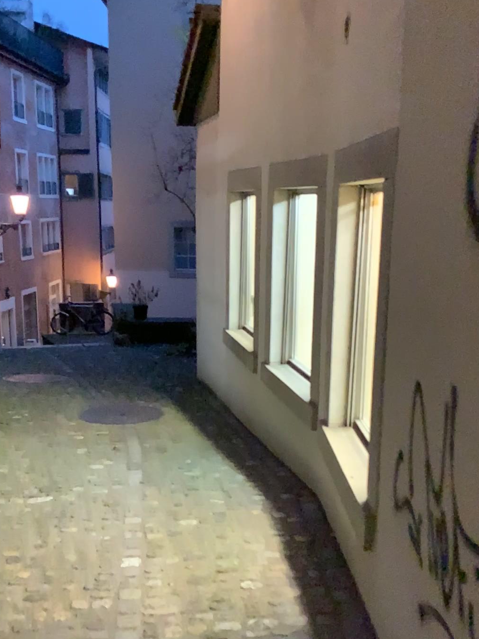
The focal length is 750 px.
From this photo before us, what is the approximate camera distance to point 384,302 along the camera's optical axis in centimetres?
255

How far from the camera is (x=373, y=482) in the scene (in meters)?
2.62

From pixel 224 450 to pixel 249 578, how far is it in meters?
1.95

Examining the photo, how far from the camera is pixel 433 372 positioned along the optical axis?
1.92m

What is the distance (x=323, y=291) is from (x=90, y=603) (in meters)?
1.97

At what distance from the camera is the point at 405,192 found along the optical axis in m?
2.26

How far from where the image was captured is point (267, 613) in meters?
2.66

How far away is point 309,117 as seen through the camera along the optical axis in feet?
12.9

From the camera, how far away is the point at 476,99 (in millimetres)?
1652

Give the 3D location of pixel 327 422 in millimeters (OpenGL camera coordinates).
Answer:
(452, -527, -3799)

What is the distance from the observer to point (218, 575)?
3006 millimetres

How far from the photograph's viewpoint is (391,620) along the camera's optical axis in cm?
227

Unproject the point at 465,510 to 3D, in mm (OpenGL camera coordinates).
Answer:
(503, -425, -1636)

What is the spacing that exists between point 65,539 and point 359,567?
1398 mm

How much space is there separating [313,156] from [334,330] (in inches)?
35.1

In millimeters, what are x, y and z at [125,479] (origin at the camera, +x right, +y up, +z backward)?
(-661, -930, -4310)
